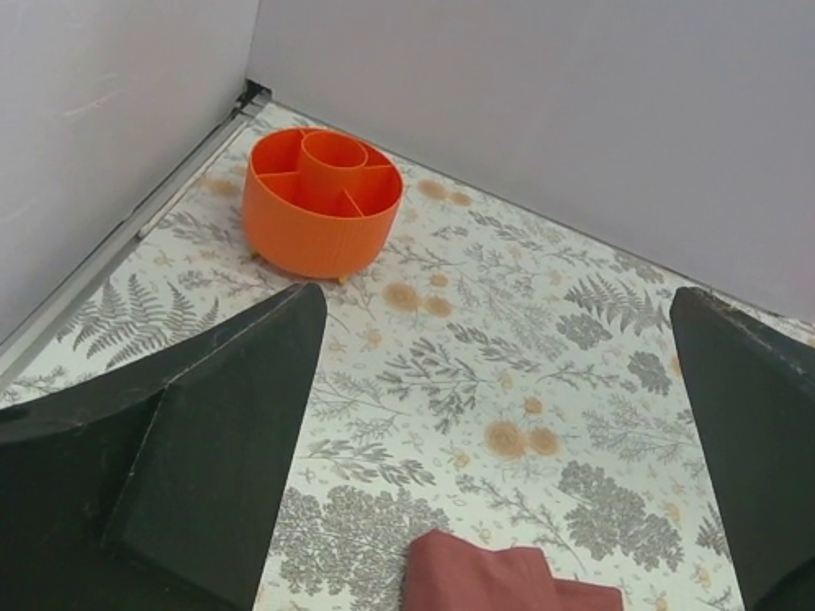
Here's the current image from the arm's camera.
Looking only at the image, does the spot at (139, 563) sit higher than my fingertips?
no
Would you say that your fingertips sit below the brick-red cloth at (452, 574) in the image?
no
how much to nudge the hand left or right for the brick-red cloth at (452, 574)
left 35 millimetres
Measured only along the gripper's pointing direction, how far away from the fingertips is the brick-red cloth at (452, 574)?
18 millimetres
